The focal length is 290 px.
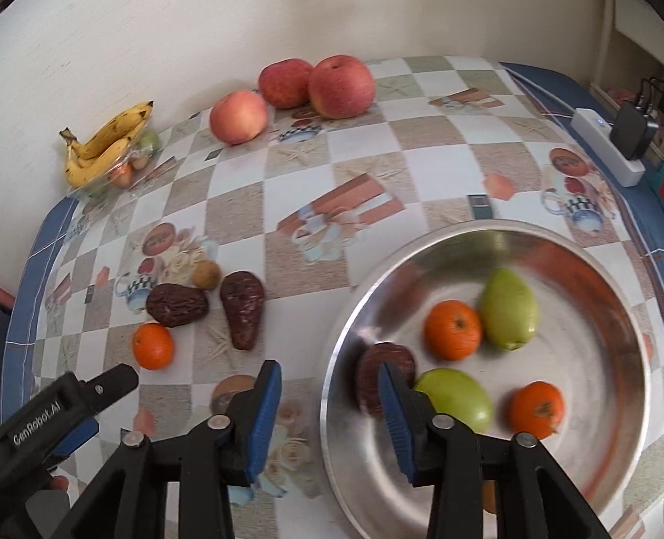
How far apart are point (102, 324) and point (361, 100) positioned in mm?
378

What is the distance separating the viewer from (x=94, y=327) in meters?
0.247

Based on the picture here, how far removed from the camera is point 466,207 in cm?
21.3

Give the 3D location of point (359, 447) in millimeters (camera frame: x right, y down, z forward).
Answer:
(17, 107, 151)

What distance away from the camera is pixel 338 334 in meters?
0.159

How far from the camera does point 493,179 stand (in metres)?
0.218

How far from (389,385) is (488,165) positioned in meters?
0.225

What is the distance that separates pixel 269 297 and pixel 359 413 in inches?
4.27

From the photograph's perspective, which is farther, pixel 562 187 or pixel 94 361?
pixel 94 361

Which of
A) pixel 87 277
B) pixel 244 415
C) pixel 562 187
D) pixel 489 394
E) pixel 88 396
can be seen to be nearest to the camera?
pixel 244 415

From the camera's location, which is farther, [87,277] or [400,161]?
[87,277]

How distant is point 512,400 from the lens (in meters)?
0.145

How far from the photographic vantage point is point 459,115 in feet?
0.876

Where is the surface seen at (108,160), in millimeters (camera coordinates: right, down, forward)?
(-333, -174, 317)

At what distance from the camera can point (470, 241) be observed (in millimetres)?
174

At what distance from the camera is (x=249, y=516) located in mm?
138

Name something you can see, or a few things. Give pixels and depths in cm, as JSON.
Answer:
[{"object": "brown fruit", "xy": [369, 374], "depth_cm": 15.1}]
